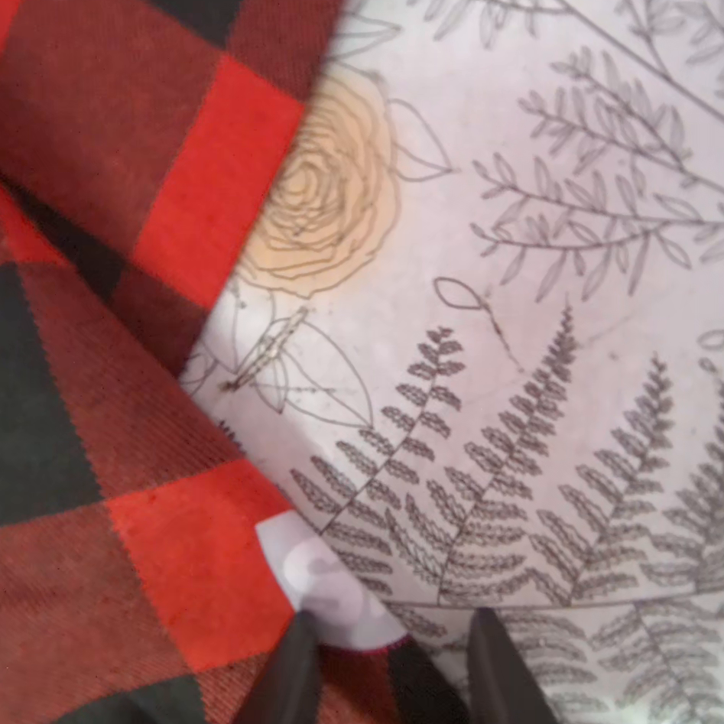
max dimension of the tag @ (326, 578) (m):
0.029
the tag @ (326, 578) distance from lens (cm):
8.9
